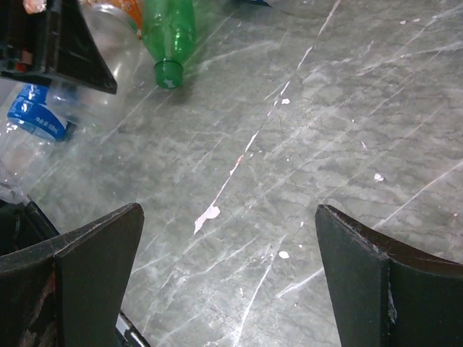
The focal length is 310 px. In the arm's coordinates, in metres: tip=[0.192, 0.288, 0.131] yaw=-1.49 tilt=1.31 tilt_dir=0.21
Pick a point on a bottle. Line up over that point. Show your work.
Bottle: at (168, 17)
Spot straight below the gripper: (303, 249)
Offset right in the image ~ -0.118 m
Offset up in the image ~ 0.258 m
Image right, in the arm's axes = (cos(yaw), sin(yaw)) = (cos(-1.49), sin(-1.49)) = (0.081, -0.997)
Image up, in the arm's axes = (-sin(yaw), cos(yaw)) = (0.997, 0.081)
Move = offset right * image right + offset up * image up = -0.118 * (0.081, -0.997) + 0.258 * (0.997, 0.081) = (0.248, 0.139) m
Target = tip + move = (0.192, 0.288) + (0.248, 0.139) = (0.440, 0.427) m
Length of the move = sqrt(0.248**2 + 0.139**2) = 0.284 m
Lined up already (within 0.02 m)? 0.284 >= 0.02, so no
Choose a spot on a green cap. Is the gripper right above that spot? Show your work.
Green cap: at (168, 69)
Spot straight below the gripper: (303, 249)
Offset right in the image ~ -0.121 m
Offset up in the image ~ 0.196 m
Image right, in the arm's axes = (cos(yaw), sin(yaw)) = (cos(-1.49), sin(-1.49)) = (0.081, -0.997)
Image up, in the arm's axes = (-sin(yaw), cos(yaw)) = (0.997, 0.081)
Move = offset right * image right + offset up * image up = -0.121 * (0.081, -0.997) + 0.196 * (0.997, 0.081) = (0.186, 0.137) m
Target = tip + move = (0.192, 0.288) + (0.186, 0.137) = (0.378, 0.425) m
Length of the move = sqrt(0.186**2 + 0.137**2) = 0.231 m
Lined up (within 0.02 m)? 0.231 >= 0.02, so no
